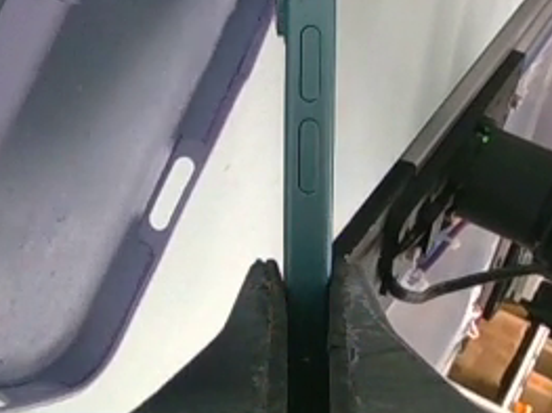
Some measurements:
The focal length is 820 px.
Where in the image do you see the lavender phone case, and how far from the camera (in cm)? (x=66, y=151), 16.4 cm
